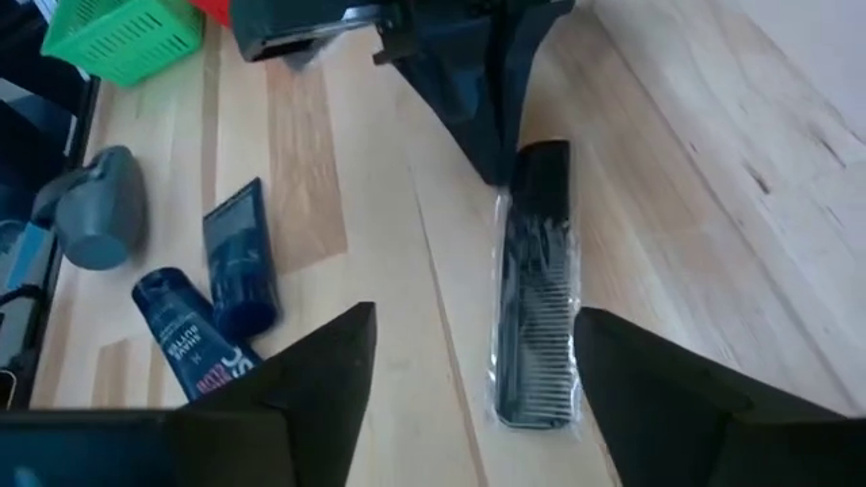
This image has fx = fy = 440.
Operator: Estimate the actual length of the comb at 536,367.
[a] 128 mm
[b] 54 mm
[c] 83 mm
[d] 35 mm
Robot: [a]
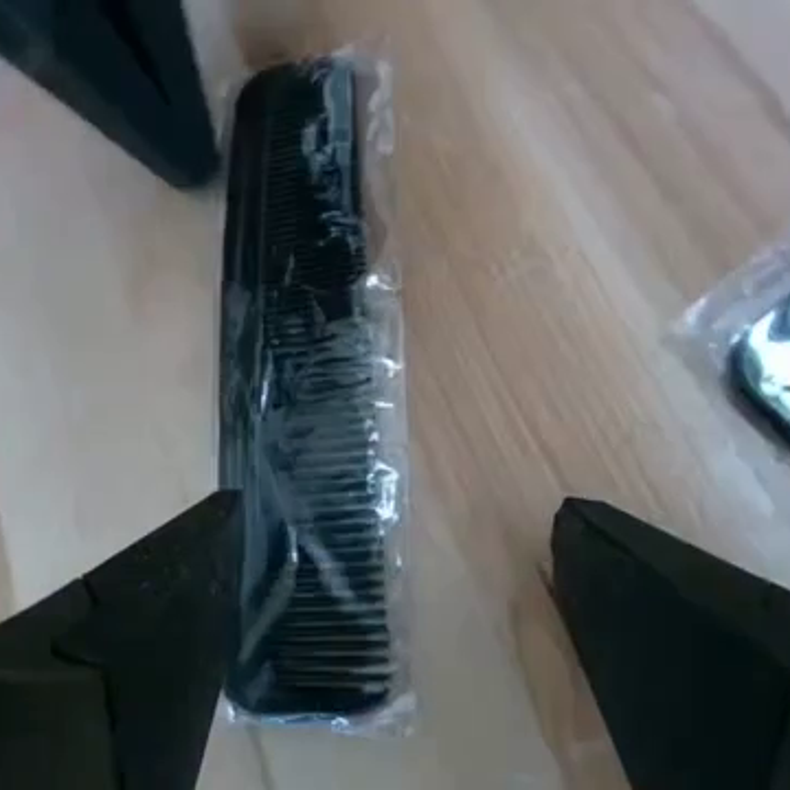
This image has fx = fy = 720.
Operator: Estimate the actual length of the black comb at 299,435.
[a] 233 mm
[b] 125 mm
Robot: [b]
